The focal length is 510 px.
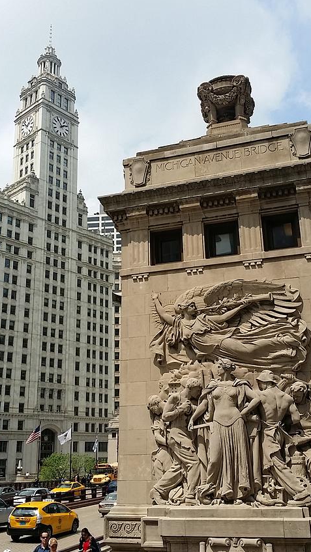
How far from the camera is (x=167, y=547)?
47.4 ft

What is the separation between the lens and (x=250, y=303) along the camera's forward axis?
1635 cm

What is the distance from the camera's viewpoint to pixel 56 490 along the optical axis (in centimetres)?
4435

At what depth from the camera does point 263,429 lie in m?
14.8

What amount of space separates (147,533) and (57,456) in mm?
68282

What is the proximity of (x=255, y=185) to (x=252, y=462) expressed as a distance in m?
8.95

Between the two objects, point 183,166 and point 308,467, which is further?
point 183,166

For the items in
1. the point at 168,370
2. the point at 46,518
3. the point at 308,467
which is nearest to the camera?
the point at 308,467

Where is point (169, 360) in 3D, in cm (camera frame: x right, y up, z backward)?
(45, -278, -1685)

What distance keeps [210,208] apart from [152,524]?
34.1ft

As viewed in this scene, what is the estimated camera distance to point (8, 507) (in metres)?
31.8

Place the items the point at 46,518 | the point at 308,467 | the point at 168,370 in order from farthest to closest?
the point at 46,518 > the point at 168,370 > the point at 308,467

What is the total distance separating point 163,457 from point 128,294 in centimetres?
571

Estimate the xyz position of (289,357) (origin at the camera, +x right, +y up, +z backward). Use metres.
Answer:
(4.03, -2.47, -15.40)

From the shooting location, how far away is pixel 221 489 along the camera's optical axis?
1443 centimetres

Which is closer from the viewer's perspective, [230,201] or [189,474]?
[189,474]

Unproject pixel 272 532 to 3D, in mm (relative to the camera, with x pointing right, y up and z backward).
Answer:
(3093, -6761, -13431)

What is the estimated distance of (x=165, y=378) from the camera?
16.7 meters

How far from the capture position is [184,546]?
14.3m

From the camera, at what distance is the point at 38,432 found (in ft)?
160

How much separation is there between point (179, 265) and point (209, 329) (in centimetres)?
275

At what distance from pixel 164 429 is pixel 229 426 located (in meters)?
2.24
